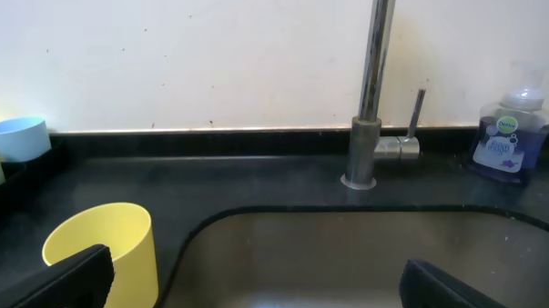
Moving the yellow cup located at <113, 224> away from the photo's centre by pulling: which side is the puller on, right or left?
Left.
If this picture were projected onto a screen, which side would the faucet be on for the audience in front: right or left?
Right.
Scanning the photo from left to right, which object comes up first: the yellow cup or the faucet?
The yellow cup.
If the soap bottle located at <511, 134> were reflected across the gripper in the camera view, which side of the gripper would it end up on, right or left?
Left.
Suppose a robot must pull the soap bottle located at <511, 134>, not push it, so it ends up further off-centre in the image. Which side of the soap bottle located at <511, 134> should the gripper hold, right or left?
Right.
